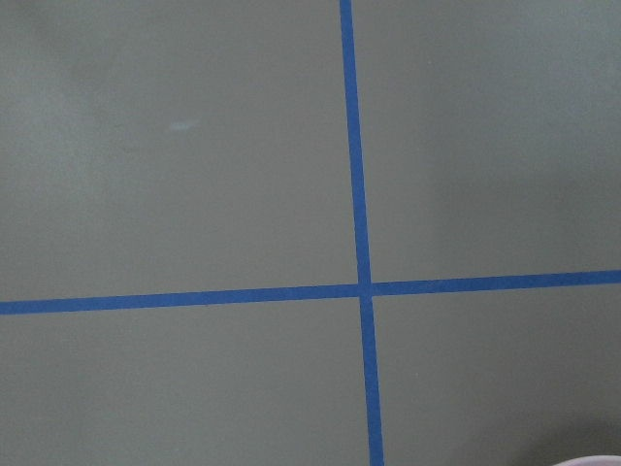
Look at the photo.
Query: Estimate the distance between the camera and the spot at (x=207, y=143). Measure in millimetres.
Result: 370
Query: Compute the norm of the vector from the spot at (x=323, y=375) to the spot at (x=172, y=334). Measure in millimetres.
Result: 120
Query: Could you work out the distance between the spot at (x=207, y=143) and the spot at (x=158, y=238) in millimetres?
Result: 87
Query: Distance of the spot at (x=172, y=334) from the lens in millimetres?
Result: 347
